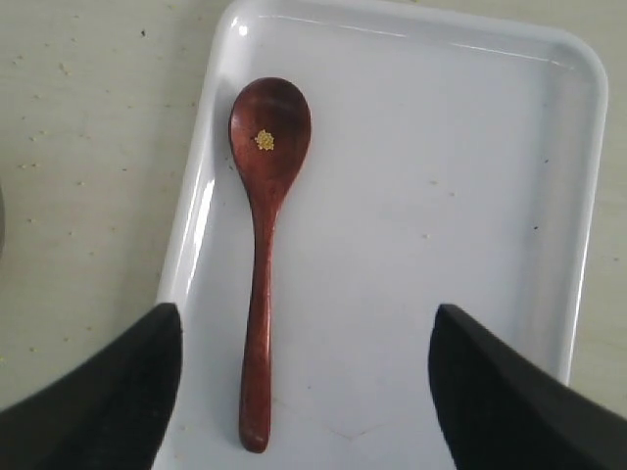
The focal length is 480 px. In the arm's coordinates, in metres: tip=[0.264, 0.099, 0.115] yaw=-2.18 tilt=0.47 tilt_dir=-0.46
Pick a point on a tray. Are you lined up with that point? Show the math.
Tray: pixel (443, 188)
Going straight down, the gripper lands at: (324, 303)
Offset right in the picture ≈ 0.061 m
Offset up in the picture ≈ 0.061 m
Picture right, in the arm's axes = (cos(yaw), sin(yaw)) = (cos(-2.18), sin(-2.18)) = (-0.572, -0.820)
Picture up, in the arm's axes = (-sin(yaw), cos(yaw)) = (0.820, -0.572)
Move = offset right × picture right + offset up × picture up = 0.061 × (-0.572, -0.820) + 0.061 × (0.820, -0.572) = (0.015, -0.085) m
New position = tip + move = (0.264, 0.099) + (0.015, -0.085) = (0.279, 0.014) m
Distance to move = √(0.015² + (-0.085)²) = 0.086 m
Lined up (within 0.02 m)? 0.086 ≥ 0.02, so no
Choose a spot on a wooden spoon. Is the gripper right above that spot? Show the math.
Wooden spoon: pixel (270, 119)
Going straight down, the gripper lands at: (324, 303)
Offset right in the picture ≈ -0.029 m
Offset up in the picture ≈ 0.094 m
Picture right, in the arm's axes = (cos(yaw), sin(yaw)) = (cos(-2.18), sin(-2.18)) = (-0.572, -0.820)
Picture up, in the arm's axes = (-sin(yaw), cos(yaw)) = (0.820, -0.572)
Move = offset right × picture right + offset up × picture up = -0.029 × (-0.572, -0.820) + 0.094 × (0.820, -0.572) = (0.094, -0.030) m
New position = tip + move = (0.264, 0.099) + (0.094, -0.030) = (0.358, 0.069) m
Distance to move = √(0.094² + (-0.030)²) = 0.099 m
Lined up (within 0.02 m)? 0.099 ≥ 0.02, so no
